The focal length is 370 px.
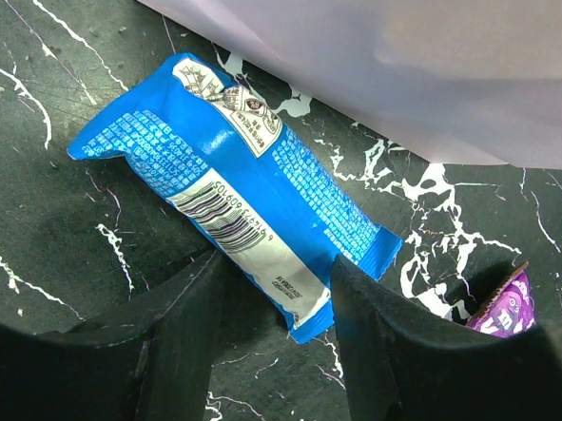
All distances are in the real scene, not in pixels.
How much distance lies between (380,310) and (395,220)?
0.340ft

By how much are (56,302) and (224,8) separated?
112 millimetres

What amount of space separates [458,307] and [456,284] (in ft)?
0.047

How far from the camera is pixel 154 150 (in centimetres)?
10.4

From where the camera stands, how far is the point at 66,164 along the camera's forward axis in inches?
4.94

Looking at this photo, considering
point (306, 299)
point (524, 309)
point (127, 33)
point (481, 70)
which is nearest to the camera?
point (481, 70)

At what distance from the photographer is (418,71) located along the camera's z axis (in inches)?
3.44

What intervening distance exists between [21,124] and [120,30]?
0.045 m

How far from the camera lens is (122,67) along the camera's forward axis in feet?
0.420

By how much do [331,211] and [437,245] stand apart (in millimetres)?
84

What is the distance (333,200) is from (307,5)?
0.077m

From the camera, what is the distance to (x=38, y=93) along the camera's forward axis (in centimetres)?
12.0

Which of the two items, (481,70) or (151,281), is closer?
(481,70)

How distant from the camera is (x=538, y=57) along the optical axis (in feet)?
0.206

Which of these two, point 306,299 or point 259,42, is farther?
point 306,299

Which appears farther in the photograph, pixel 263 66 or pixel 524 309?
pixel 524 309

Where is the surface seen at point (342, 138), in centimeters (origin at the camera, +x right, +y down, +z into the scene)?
(2.7, -3.2, 16.5)

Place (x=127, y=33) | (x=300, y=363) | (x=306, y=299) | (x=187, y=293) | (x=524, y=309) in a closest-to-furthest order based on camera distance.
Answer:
(x=187, y=293) < (x=127, y=33) < (x=306, y=299) < (x=300, y=363) < (x=524, y=309)

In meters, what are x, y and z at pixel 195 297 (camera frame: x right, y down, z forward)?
(-0.023, 0.024, 0.101)

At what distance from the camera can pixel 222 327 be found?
15.6cm

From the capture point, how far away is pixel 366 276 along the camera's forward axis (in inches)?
4.52

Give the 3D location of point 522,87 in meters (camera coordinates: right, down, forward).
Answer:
(0.049, -0.025, 0.074)

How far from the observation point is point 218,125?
4.26 inches
